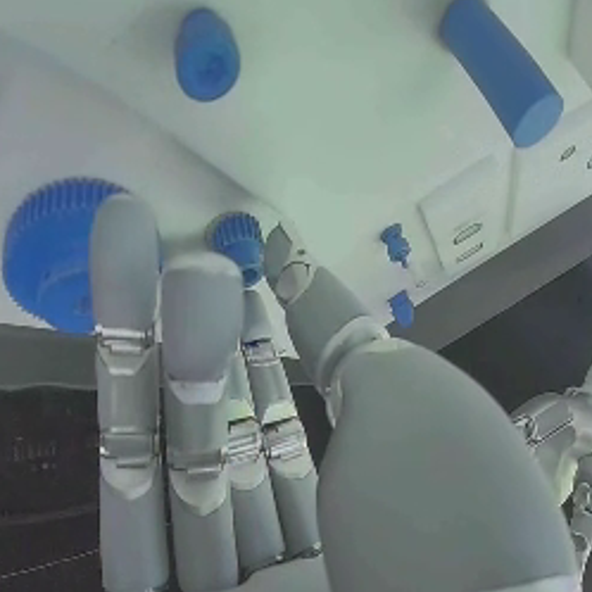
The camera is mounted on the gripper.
depth of the point at (460, 243) (mm): 219
depth of the point at (500, 198) (mm): 181
depth of the point at (74, 236) (mm): 90
depth of the point at (236, 120) (mm): 85
